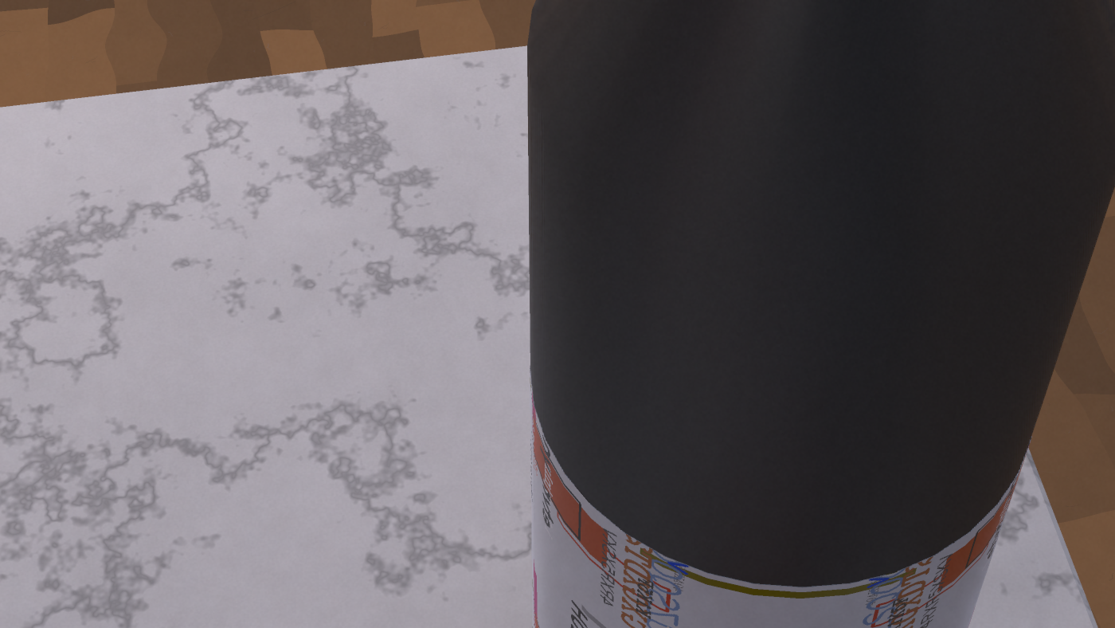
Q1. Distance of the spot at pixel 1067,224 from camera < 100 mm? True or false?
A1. False

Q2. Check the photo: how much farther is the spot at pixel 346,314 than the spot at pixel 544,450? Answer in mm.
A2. ~211 mm

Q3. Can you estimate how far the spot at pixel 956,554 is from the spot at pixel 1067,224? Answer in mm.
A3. ~82 mm

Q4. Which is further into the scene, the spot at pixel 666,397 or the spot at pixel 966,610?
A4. The spot at pixel 966,610

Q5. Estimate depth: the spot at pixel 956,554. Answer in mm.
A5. ~330 mm

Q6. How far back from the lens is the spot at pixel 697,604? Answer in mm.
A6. ~330 mm

